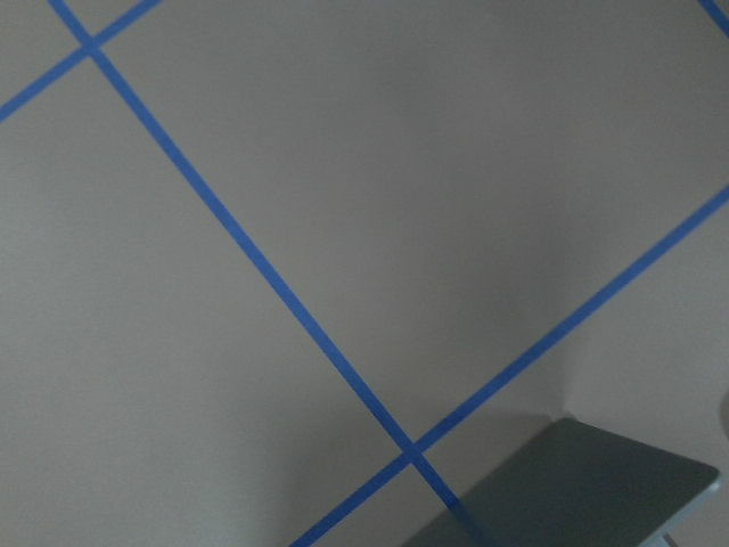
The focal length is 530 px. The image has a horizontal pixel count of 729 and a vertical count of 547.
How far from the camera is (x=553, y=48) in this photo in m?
0.412

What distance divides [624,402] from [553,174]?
18.3 centimetres

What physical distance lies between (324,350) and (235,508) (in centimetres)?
13.4

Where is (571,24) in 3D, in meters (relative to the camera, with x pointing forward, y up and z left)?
(0.413, 0.197, -0.162)

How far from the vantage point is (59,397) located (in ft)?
1.285

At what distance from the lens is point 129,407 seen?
0.393 meters

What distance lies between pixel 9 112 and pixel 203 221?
16.9 cm

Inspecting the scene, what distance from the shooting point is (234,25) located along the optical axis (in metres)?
0.406

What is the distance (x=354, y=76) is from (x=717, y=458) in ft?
1.324

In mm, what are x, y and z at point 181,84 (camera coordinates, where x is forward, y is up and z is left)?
(404, 146, 140)

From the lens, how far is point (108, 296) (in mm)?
396

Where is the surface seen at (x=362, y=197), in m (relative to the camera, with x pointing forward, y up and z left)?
(0.404, 0.060, 0.001)

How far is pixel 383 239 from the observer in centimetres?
40.4

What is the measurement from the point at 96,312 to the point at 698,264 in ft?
1.510

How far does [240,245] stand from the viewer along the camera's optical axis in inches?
15.77

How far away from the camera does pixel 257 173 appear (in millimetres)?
403

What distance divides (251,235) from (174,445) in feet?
0.545

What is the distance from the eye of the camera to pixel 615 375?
1.322 feet
